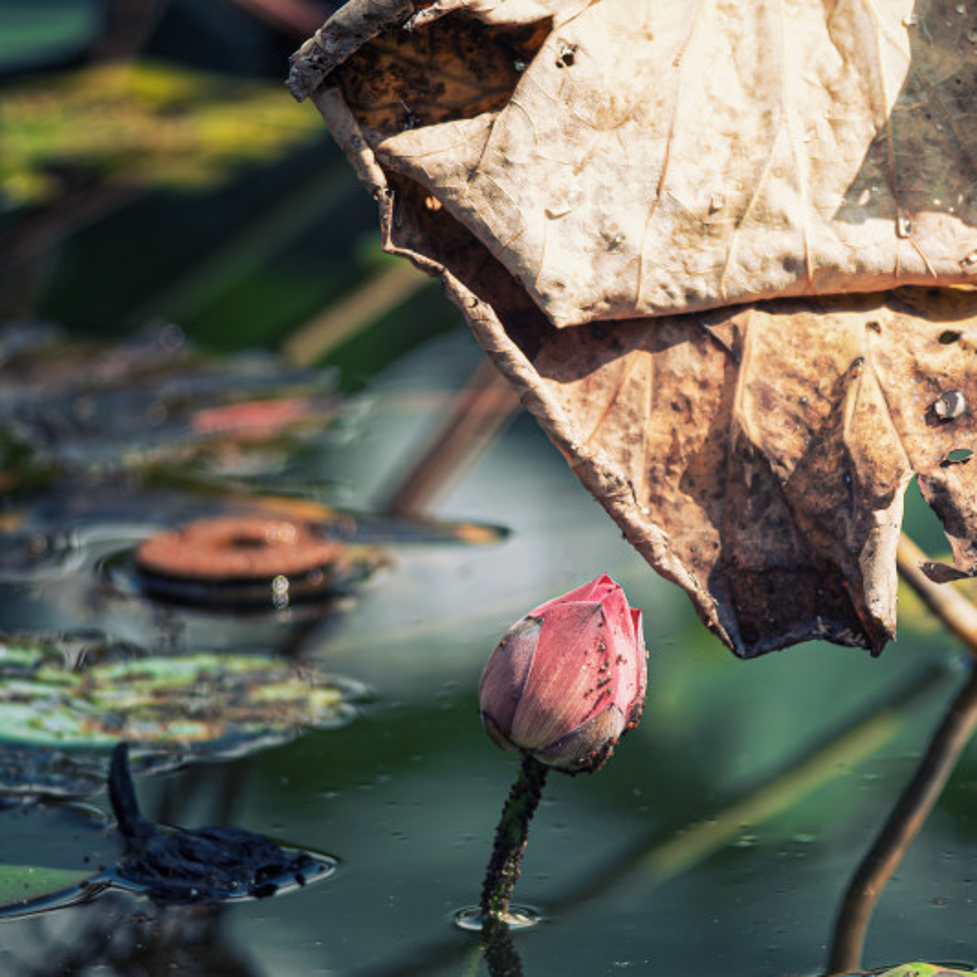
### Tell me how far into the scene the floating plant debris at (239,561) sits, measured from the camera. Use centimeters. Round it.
88

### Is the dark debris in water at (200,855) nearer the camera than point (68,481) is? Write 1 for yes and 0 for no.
1

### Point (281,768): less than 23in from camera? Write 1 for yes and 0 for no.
0

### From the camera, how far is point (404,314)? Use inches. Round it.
49

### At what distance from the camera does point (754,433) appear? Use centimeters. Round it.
63

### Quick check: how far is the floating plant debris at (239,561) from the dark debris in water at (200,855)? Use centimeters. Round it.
22

